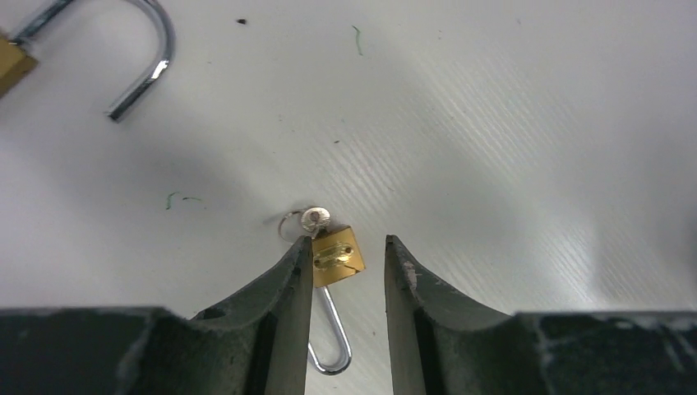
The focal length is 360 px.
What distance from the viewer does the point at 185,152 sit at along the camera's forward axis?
18.7 cm

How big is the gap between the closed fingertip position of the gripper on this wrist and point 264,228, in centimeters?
6.7

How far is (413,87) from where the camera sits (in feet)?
0.694

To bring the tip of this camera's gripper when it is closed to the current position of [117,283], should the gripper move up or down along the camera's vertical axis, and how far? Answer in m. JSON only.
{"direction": "down", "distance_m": 0.025}

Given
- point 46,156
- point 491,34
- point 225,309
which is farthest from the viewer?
point 491,34

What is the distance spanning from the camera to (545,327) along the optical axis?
0.107ft

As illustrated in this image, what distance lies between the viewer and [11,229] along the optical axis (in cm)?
17.2

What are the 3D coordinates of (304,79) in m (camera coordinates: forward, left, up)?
(0.198, 0.028, 0.067)

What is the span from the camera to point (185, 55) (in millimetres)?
185

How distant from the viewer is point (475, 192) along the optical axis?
22.2cm

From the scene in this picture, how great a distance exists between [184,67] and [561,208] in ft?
0.804

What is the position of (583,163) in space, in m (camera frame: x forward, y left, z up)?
(0.238, -0.155, 0.024)

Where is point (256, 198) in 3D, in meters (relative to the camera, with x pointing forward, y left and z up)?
(0.195, 0.054, 0.000)

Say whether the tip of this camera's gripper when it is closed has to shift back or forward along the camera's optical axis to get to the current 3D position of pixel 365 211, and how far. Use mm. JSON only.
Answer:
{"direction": "forward", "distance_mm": 59}

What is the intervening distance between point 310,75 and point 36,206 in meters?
0.153

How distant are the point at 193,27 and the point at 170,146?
6.4 centimetres

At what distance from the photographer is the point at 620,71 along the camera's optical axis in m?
0.242

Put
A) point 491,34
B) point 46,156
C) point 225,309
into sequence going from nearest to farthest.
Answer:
point 225,309 → point 46,156 → point 491,34

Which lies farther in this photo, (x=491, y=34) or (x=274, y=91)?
(x=491, y=34)

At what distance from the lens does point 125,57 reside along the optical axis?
0.588 feet

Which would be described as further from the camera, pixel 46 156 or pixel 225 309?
pixel 46 156

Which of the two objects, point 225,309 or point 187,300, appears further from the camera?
point 187,300

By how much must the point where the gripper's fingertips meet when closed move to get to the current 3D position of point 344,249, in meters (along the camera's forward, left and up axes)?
(0.045, 0.003, -0.009)

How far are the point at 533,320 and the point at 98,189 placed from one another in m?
0.208

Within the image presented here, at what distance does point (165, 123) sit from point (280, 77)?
0.214 ft

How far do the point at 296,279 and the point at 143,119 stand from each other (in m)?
0.140

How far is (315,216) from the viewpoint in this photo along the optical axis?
0.661 ft
